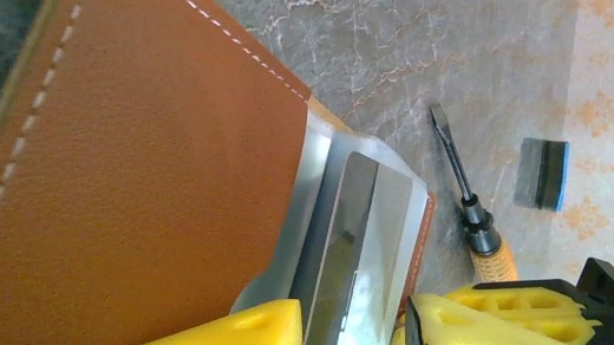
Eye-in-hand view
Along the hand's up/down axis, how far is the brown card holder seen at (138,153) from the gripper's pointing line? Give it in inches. 1.6 up
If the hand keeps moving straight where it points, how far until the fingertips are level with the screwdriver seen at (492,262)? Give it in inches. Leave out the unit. 5.3
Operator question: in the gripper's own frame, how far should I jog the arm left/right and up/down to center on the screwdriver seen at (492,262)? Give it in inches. 3.0 to the right and 3.7 down
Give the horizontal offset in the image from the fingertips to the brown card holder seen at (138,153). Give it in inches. 1.3 to the left
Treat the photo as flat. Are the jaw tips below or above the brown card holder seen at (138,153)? below
